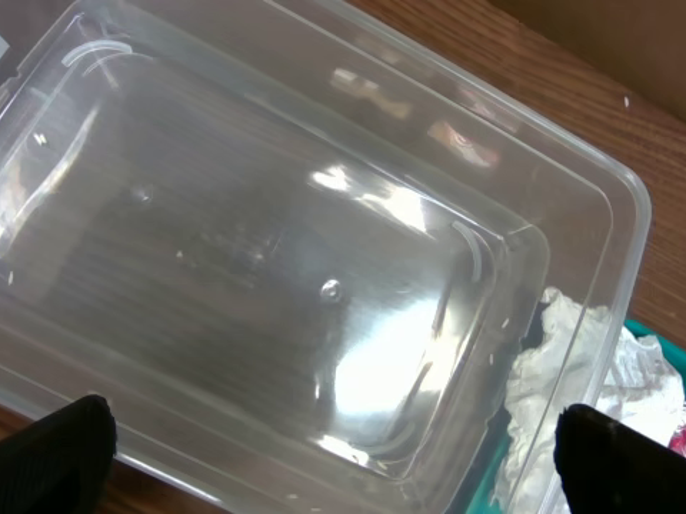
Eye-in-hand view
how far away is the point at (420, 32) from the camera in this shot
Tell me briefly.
Approximately 31.1 cm.

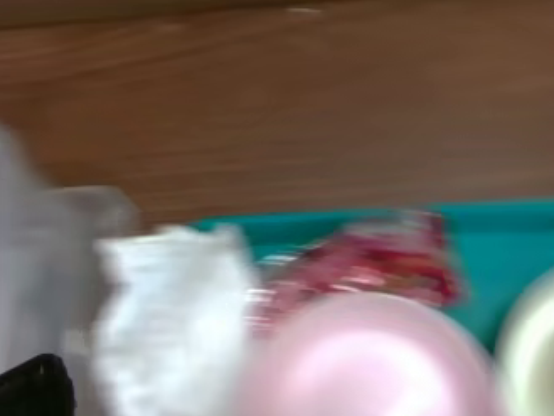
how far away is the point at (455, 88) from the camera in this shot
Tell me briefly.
Approximately 33.7 cm.

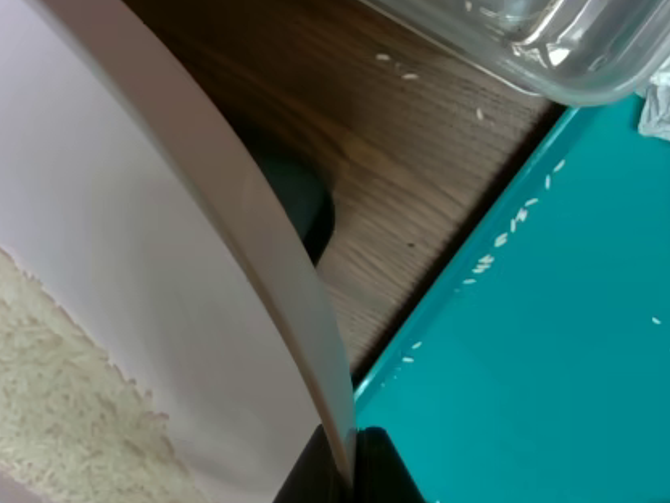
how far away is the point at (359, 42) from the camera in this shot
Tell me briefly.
Approximately 23.5 cm.

